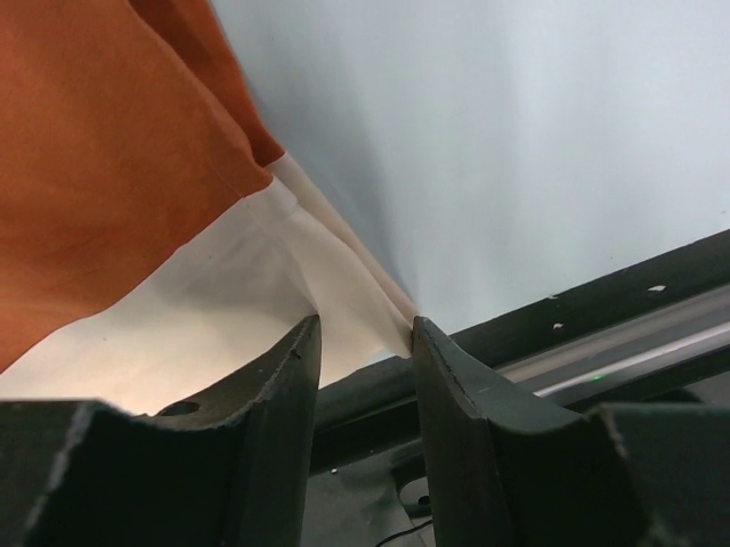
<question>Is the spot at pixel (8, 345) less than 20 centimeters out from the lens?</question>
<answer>Yes.</answer>
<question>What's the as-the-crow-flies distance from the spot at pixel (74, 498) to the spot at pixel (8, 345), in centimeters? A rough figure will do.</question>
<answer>The distance is about 13 centimeters.</answer>
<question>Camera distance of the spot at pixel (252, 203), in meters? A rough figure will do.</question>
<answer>Its depth is about 0.12 meters.</answer>
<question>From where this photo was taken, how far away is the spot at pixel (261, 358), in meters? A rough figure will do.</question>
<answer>Estimated at 0.11 meters.</answer>
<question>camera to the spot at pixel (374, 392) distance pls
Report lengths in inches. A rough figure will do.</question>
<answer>Close to 7 inches.</answer>
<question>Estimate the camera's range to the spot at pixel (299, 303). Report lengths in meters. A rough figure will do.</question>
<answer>0.14 meters or so.</answer>
